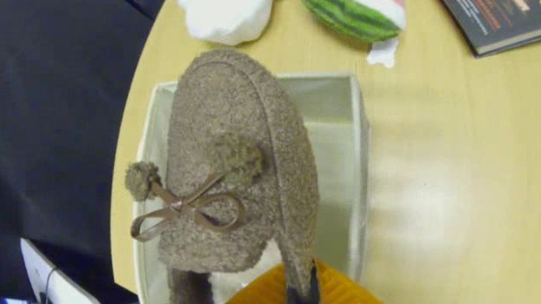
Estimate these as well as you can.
Which is nearest the camera out of the surface at <152, 60> and the surface at <87, 191>?
I'd say the surface at <152, 60>.
I'm wondering how far the surface at <387, 201> is from the surface at <94, 254>. Give it in inches.
They're about 41.7 inches apart.
Camera-to-pale wooden tabletop at <513, 188> range? Give it in inches.
9.8 inches or so.
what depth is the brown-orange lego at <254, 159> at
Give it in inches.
I don't see the brown-orange lego anywhere in the frame.
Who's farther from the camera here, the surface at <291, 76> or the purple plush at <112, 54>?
The camera can't see the purple plush from here.
